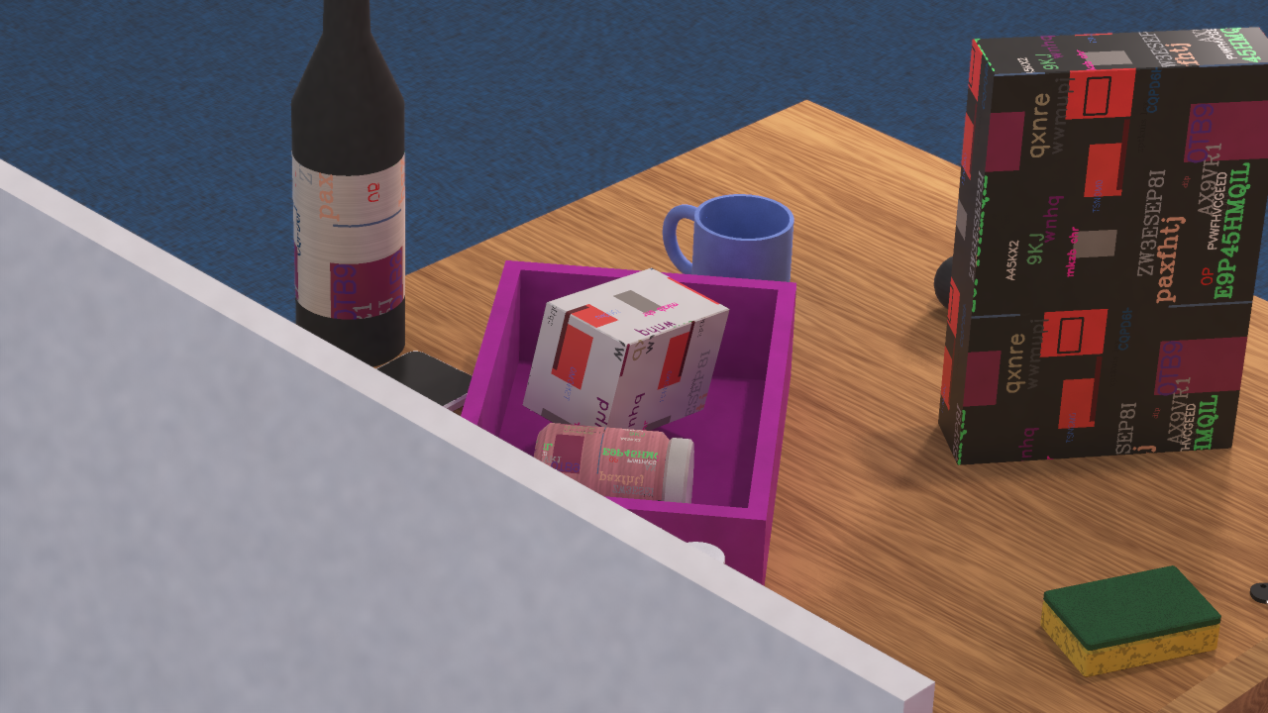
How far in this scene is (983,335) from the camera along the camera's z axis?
217.5 cm

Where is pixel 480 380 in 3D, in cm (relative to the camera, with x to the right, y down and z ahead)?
(-9.9, 1.6, 215.4)

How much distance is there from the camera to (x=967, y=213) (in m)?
2.162

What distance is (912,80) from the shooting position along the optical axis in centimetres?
467.8

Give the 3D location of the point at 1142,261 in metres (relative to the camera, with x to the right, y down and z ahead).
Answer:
(0.330, -0.061, 2.167)

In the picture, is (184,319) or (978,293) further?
(978,293)

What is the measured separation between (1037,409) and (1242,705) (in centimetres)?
61.4

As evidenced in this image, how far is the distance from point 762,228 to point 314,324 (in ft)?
1.086

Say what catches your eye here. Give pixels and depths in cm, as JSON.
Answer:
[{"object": "box", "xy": [626, 354], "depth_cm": 211.1}]

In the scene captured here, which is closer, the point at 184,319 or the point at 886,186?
the point at 184,319

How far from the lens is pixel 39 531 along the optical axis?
1.860 m

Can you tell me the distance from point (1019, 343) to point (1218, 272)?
0.137m

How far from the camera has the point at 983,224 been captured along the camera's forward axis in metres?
2.133

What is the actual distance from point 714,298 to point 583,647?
76.6 cm

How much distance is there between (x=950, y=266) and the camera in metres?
2.383

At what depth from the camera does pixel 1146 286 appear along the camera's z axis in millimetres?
2177

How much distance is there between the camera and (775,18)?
4.845 m

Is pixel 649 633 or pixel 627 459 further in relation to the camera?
pixel 627 459
